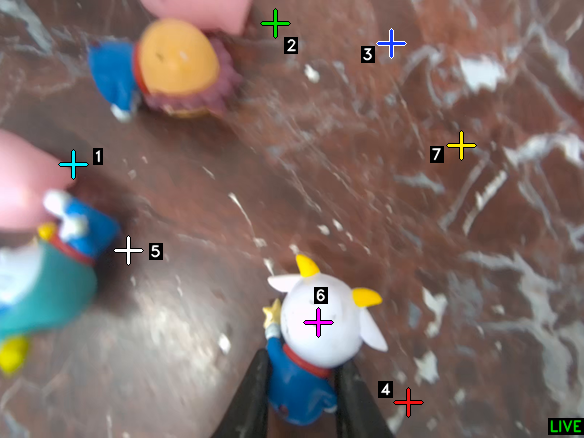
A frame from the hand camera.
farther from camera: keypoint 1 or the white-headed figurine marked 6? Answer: Keypoint 1, I'd say.
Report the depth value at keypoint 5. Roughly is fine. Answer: Estimated at 4 in.
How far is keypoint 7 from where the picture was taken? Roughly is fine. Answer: 4 in from the camera.
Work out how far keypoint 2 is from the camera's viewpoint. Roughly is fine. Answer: Roughly 4 in from the viewpoint.
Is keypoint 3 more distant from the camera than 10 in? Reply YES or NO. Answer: NO
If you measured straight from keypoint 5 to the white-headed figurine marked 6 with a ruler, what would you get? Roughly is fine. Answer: Somewhere around 3 in.
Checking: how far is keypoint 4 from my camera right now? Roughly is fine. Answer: I'd say 4 in.
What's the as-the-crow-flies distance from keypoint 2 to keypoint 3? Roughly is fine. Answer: About 2 in apart.
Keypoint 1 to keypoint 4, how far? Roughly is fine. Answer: Best guess: 7 in.
